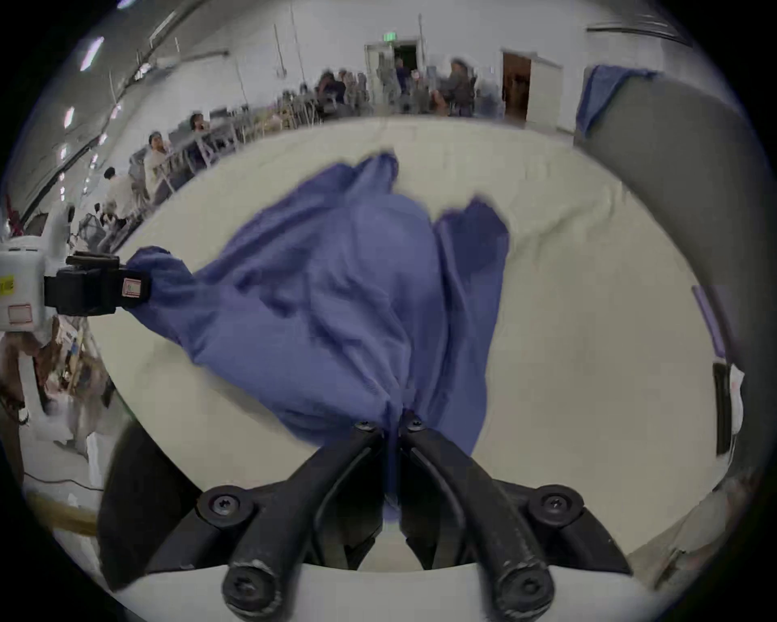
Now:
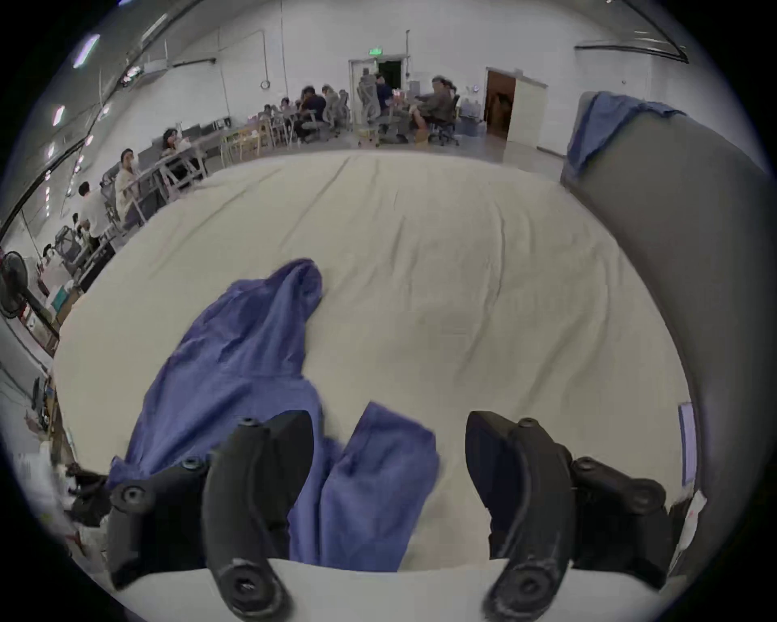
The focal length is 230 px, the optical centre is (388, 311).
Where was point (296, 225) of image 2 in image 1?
[364, 149]
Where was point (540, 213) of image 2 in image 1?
[553, 154]
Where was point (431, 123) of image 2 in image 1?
[451, 102]
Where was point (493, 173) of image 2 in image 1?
[513, 131]
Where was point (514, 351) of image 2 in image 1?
[543, 203]
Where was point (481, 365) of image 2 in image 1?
[522, 204]
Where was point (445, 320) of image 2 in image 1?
[492, 185]
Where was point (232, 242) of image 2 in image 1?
[307, 161]
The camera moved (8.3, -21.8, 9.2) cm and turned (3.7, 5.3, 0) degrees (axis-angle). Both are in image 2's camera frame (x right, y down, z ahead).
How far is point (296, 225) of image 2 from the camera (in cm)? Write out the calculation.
Match in image 1: (364, 149)
Lens distortion: too large to triangulate
Estimated depth ≈ 45.0 cm
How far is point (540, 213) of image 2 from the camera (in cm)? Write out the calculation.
Match in image 1: (553, 154)
Lens distortion: too large to triangulate
Estimated depth ≈ 51.4 cm
